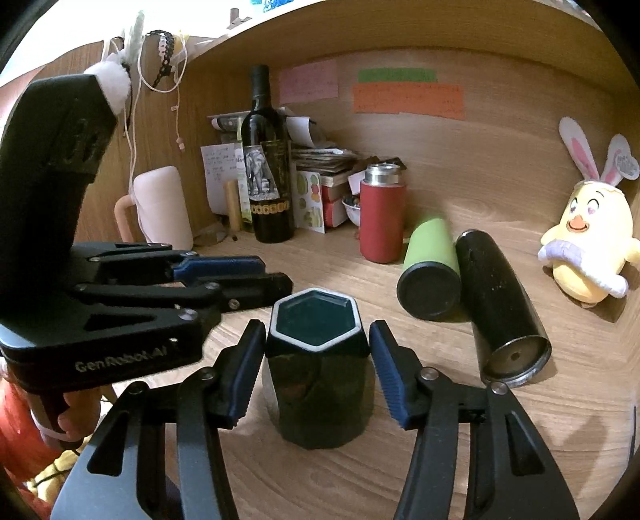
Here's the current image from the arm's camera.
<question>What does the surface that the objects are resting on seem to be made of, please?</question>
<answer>Wood or wood-effect board</answer>
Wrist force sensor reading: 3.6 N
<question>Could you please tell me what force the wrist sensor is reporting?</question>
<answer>3.6 N</answer>
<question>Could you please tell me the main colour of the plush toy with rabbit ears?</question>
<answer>The plush toy is mainly yellow.</answer>
<question>Estimate the camera's range to pixel (x=135, y=251). Report lengths in millimeters.</question>
<answer>Around 126 millimeters.</answer>
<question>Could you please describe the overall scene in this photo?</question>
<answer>A wooden desk or shelf unit holds several cups and bottles, with papers and a plush toy near the back. Black gripper jaws are in the foreground on either side of a hexagonal container. Another black mechanical gripper is visible on the left.</answer>
<question>Estimate the true distance between pixel (x=439, y=327) and the dark teal hexagonal cup near (x=317, y=372). Report lengths in millimeters.</question>
<answer>Around 172 millimeters.</answer>
<question>From the camera, how far is the dark teal hexagonal cup near (x=317, y=372) in millimeters?</question>
<answer>Around 99 millimeters.</answer>
